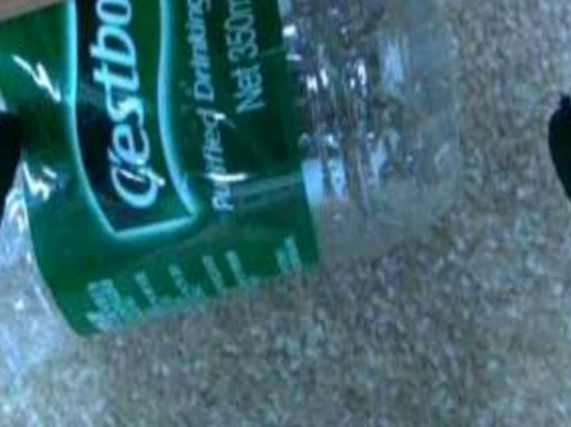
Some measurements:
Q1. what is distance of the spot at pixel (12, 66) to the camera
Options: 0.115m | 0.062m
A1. 0.115m

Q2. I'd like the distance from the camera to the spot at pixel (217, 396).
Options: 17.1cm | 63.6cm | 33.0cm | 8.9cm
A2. 17.1cm

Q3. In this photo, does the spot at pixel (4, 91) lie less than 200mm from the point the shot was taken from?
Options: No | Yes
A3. Yes

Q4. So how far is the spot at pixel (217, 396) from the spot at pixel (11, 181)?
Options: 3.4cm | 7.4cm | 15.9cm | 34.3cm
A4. 7.4cm

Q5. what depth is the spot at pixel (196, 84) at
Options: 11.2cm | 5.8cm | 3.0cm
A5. 11.2cm

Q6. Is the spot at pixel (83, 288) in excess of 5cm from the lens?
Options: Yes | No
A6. Yes

